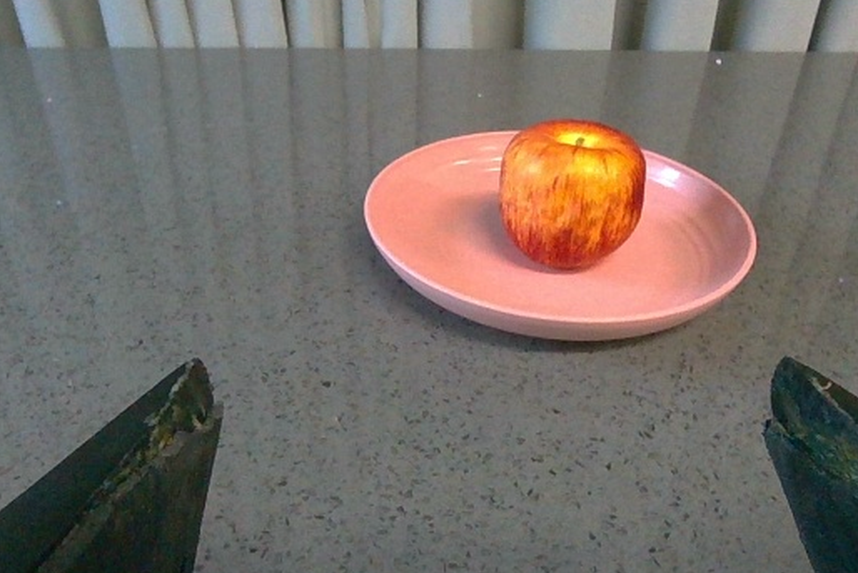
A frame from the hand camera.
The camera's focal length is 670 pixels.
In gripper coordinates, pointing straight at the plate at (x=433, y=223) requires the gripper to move down.
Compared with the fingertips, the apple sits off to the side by 6 centimeters right.
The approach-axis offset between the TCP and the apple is 19 centimeters.
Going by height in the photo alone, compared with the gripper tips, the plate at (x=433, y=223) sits higher.
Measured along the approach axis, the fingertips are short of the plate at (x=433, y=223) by 24 centimeters.
